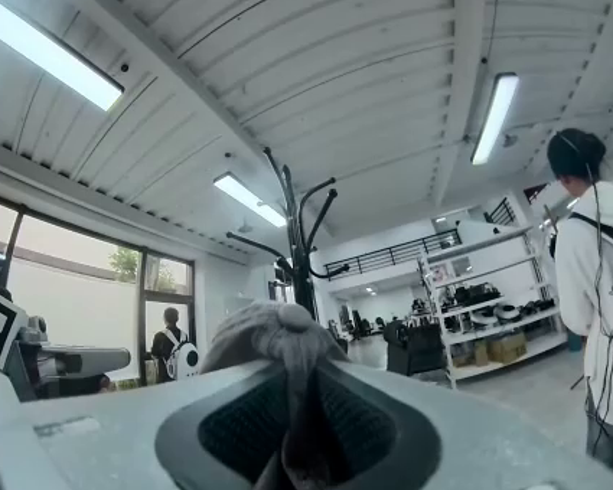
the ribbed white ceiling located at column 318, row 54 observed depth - 4 feet
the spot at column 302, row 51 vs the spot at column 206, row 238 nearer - The spot at column 302, row 51
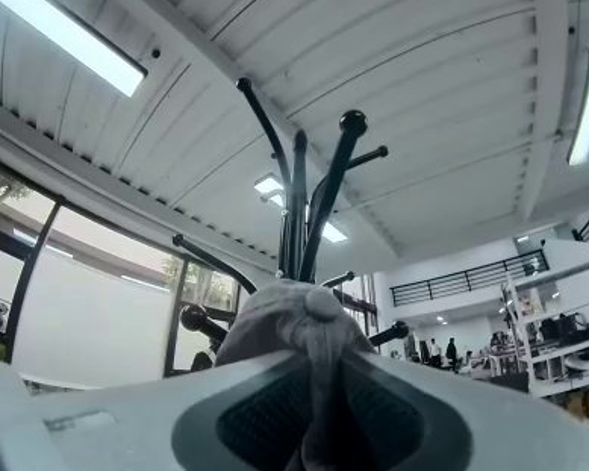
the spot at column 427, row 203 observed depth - 7 feet
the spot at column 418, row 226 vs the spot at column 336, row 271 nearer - The spot at column 418, row 226
